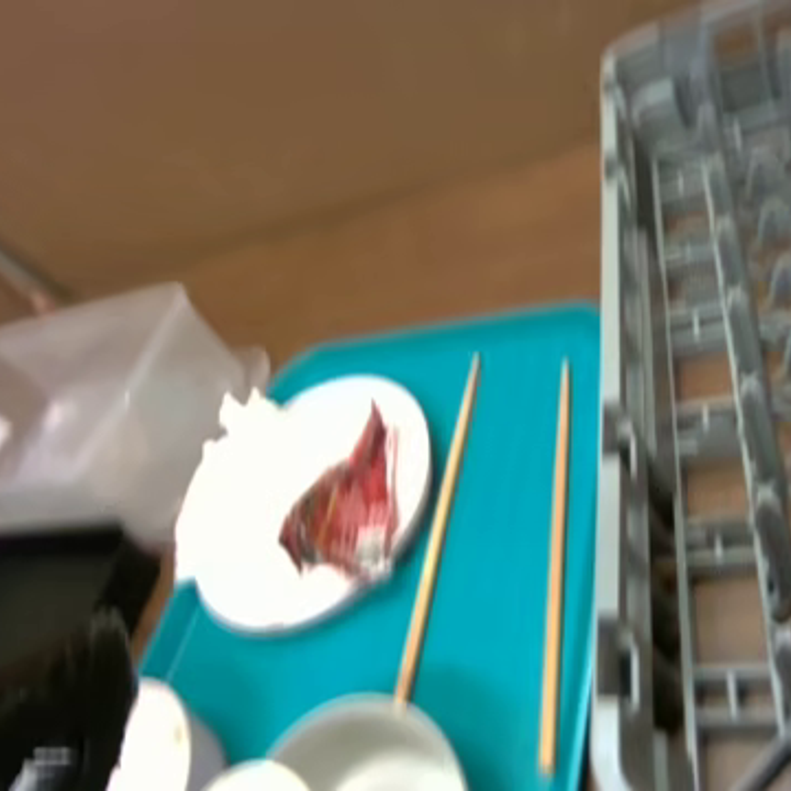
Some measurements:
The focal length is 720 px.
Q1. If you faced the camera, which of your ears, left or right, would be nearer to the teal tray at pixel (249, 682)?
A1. Right.

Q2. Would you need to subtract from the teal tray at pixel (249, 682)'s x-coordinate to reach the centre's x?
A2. No.

